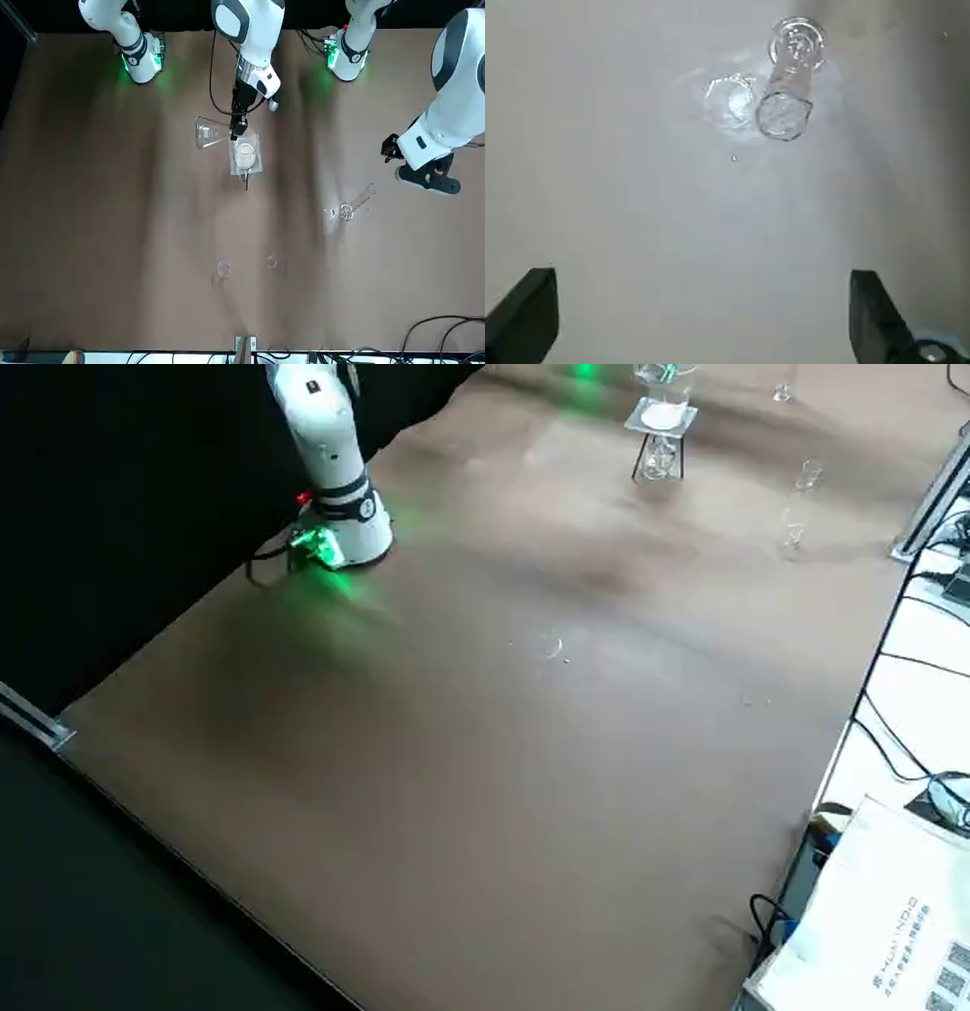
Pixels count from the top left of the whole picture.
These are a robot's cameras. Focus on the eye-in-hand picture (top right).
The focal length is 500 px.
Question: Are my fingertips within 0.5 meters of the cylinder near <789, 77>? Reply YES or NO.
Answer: YES

